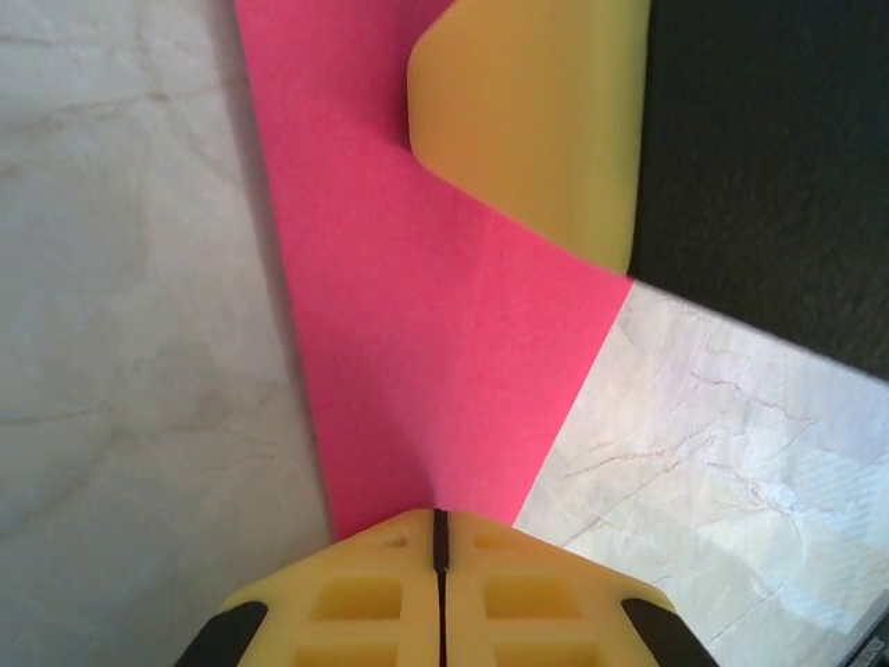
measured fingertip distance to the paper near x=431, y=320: 3.8 cm
